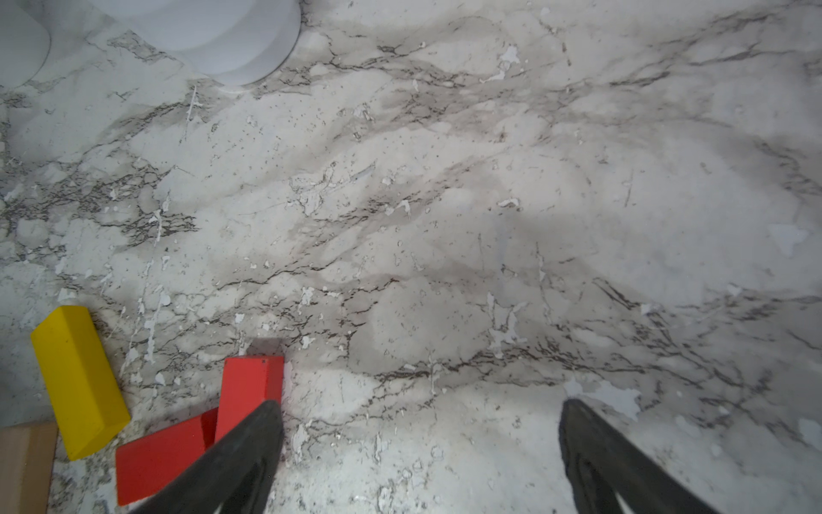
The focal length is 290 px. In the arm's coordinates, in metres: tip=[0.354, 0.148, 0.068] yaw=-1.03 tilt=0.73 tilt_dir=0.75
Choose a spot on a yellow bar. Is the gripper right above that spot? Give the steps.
Yellow bar: at (81, 384)
Going straight down, the gripper lands at: (434, 386)
Error right in the image ≈ -0.220 m
Error up in the image ≈ -0.005 m
Image right, in the arm's axes = (cos(yaw), sin(yaw)) = (cos(-1.03), sin(-1.03)) = (0.515, -0.857)
Image up, in the arm's axes = (-sin(yaw), cos(yaw)) = (0.857, 0.515)
Move = error right * image right + error up * image up = -0.220 * (0.515, -0.857) + (-0.005) * (0.857, 0.515) = (-0.118, 0.186) m
New position = tip + move = (0.354, 0.148) + (-0.118, 0.186) = (0.236, 0.334) m
Distance to move = sqrt((-0.118)^2 + 0.186^2) = 0.220 m
Lined up (within 0.02 m)? 0.220 >= 0.02, so no
